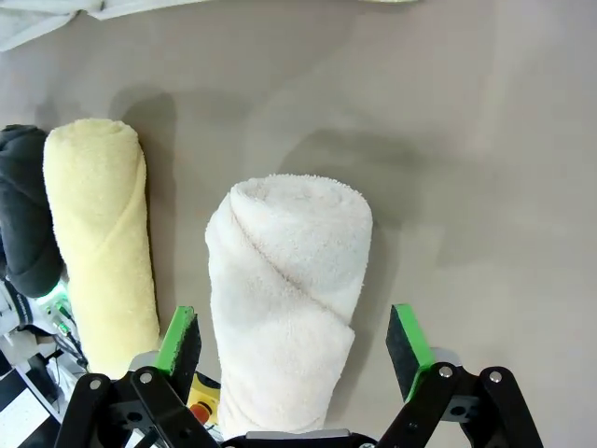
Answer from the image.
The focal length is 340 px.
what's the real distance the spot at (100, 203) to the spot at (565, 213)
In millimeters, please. around 282 millimetres
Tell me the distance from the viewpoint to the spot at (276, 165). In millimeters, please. around 202 millimetres
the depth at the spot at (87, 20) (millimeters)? around 226 millimetres
